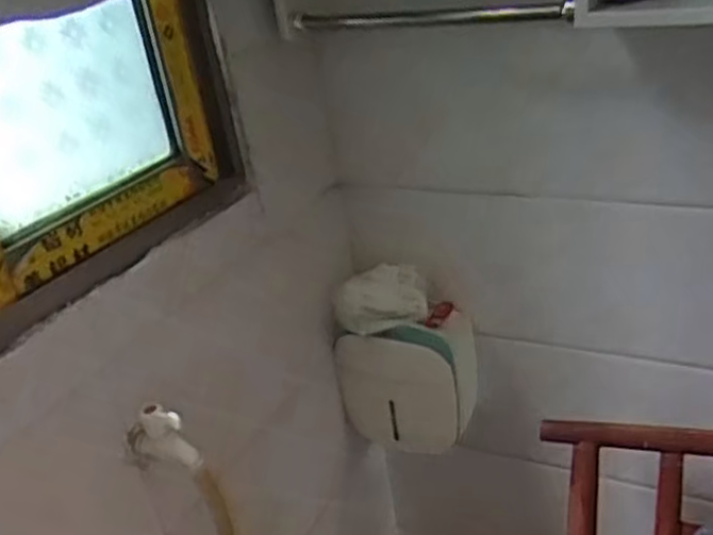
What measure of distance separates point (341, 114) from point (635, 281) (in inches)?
17.69

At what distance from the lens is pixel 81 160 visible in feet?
2.54

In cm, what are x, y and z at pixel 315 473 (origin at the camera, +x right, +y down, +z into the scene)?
(-6.2, 31.6, 117.0)

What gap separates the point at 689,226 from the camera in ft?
2.95

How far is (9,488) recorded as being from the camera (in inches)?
27.66

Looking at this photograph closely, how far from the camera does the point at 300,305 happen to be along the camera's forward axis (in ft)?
3.46

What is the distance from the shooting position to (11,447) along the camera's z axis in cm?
70.5

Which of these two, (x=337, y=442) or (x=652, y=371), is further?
(x=337, y=442)

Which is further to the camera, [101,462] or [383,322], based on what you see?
[383,322]

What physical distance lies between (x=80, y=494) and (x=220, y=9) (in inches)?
20.87

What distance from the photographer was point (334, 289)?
3.627 ft

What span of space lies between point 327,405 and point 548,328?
348 millimetres

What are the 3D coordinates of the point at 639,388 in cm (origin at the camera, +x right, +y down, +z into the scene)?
(39.2, 16.8, 103.9)

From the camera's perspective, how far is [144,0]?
0.79 metres

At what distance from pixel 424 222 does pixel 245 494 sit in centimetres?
45.6

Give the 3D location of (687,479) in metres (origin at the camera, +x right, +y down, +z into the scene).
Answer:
(0.490, 0.313, 1.100)

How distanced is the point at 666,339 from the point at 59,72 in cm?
78.3

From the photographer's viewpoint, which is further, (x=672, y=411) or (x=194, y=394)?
(x=672, y=411)

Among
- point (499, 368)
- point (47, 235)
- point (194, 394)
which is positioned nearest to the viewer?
point (47, 235)

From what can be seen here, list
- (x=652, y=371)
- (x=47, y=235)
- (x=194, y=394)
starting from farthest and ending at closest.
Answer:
(x=652, y=371) → (x=194, y=394) → (x=47, y=235)

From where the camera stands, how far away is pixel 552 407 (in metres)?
1.12

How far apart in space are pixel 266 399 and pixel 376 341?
0.18 meters

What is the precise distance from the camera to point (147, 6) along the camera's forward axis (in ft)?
2.60
